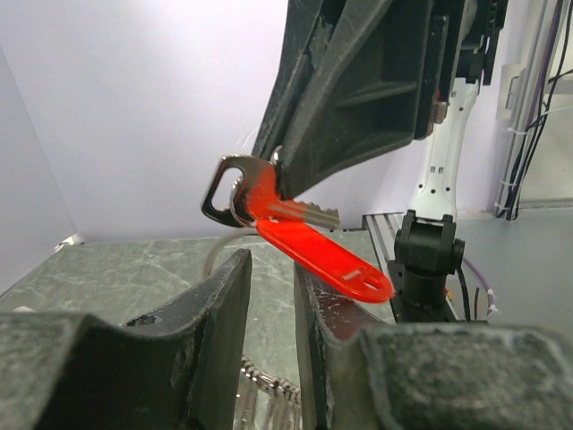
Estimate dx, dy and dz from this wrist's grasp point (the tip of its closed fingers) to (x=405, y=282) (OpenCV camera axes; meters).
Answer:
(0.178, 0.079, 0.376)

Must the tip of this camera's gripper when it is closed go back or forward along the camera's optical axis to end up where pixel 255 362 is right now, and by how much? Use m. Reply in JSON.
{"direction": "forward", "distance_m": 0.325}

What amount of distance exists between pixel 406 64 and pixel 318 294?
0.336ft

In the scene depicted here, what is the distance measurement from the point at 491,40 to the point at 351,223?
472 millimetres

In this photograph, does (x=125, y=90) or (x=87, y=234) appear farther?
(x=87, y=234)

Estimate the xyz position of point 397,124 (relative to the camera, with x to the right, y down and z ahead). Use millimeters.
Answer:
(50, -41, 154)

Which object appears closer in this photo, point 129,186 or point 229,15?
point 229,15

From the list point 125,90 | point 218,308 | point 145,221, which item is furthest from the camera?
point 145,221

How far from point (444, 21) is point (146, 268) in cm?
68.2

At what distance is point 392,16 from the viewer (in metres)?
0.136

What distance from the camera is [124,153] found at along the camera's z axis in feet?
2.529

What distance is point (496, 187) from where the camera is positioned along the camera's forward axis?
76.0cm

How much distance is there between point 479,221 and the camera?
2.449 ft

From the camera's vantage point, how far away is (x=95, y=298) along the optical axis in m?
0.627

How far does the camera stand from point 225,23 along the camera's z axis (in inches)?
25.38

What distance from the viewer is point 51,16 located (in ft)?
2.146

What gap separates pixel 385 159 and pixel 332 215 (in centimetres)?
66.2

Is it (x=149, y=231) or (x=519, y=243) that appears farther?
(x=149, y=231)

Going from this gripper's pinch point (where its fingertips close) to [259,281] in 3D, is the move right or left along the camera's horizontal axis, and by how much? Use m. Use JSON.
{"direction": "left", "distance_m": 0.049}

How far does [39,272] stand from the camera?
0.720 m

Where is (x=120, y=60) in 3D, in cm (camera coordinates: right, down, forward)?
(-32.5, -30.9, 68.3)

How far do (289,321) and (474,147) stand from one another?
53.1 cm

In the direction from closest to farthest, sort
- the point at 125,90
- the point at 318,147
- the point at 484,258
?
the point at 318,147 → the point at 484,258 → the point at 125,90

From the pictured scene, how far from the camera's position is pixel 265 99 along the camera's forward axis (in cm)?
70.4

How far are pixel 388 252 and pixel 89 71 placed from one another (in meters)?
0.691

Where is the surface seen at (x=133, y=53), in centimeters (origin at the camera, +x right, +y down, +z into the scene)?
(-29.5, -32.0, 67.6)

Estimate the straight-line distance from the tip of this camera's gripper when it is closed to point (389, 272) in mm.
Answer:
508
